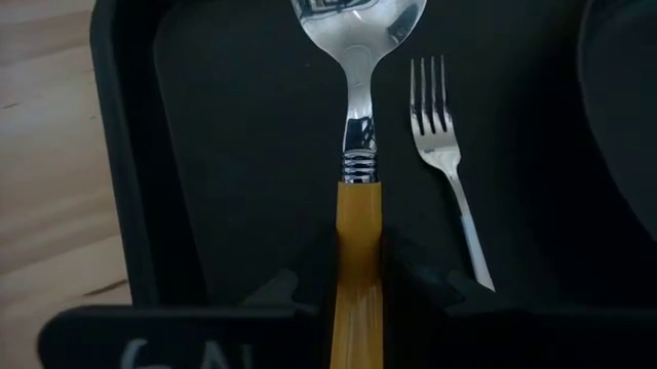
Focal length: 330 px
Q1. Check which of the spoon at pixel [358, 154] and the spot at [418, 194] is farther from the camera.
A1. That's the spot at [418, 194].

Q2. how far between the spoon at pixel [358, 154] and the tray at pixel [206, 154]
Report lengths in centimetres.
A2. Around 10.4 cm, point to point.

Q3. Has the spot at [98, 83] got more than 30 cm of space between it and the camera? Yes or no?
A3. no

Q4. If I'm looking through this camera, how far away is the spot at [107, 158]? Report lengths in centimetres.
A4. 17.6 cm from the camera.

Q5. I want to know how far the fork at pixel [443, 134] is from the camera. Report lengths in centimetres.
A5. 18.4 cm from the camera.

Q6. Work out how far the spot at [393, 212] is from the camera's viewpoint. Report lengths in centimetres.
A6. I'd say 16.9 cm.

